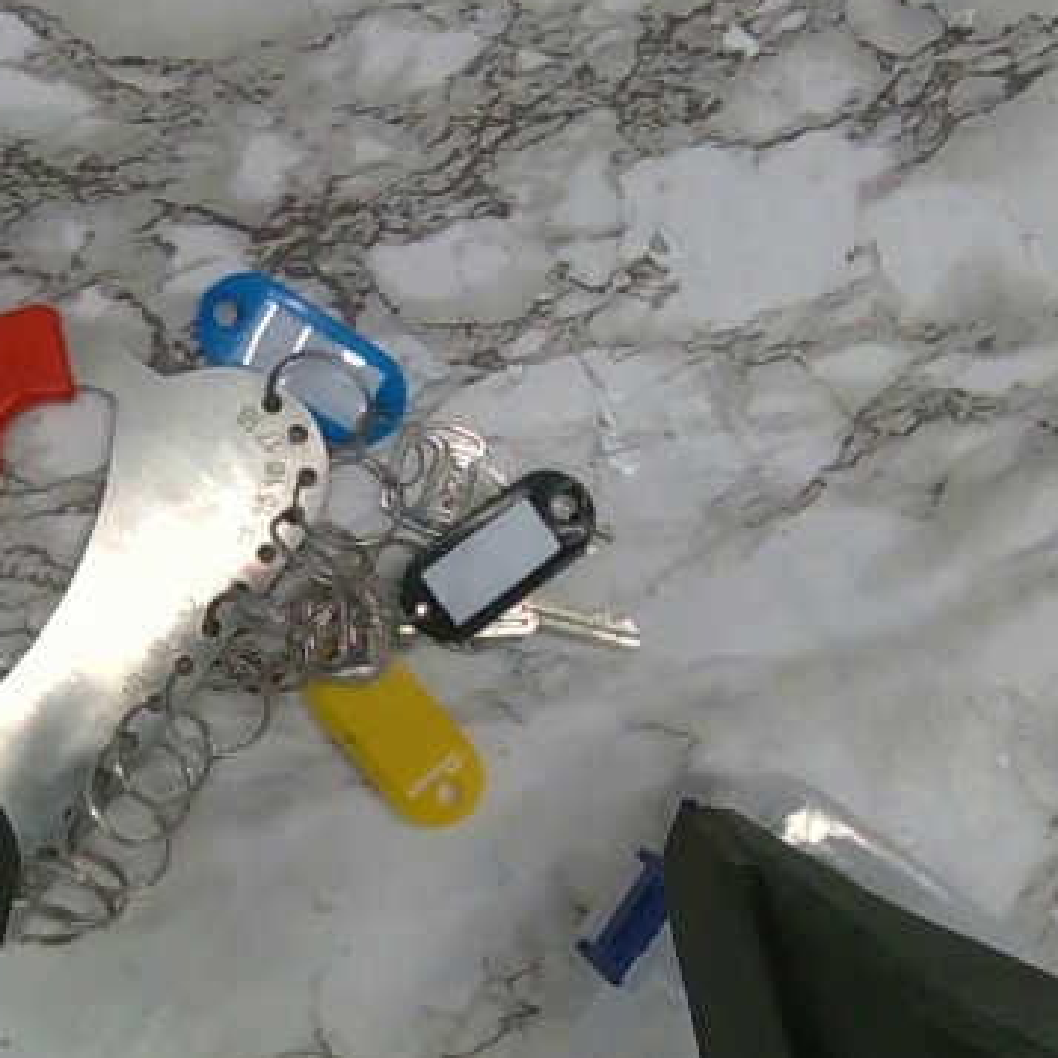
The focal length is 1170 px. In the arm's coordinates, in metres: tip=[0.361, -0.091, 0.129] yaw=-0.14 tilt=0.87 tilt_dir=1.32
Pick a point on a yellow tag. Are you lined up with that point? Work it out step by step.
Yellow tag: at (389, 724)
Going straight down, the gripper lands at: (296, 767)
Gap right in the image ≈ 0.021 m
Gap up in the image ≈ 0.010 m
Image right, in the arm's axes = (cos(yaw), sin(yaw)) = (cos(-0.14), sin(-0.14)) = (0.990, -0.140)
Image up, in the arm's axes = (-sin(yaw), cos(yaw)) = (0.140, 0.990)
Move = gap right · image right + gap up · image up = 0.021 · (0.990, -0.140) + 0.010 · (0.140, 0.990) = (0.022, 0.007) m
Target = tip + move = (0.361, -0.091) + (0.022, 0.007) = (0.383, -0.084) m
Distance to move = √(0.022² + 0.007²) = 0.023 m
Lined up (within 0.02 m)? 0.023 ≥ 0.02, so no
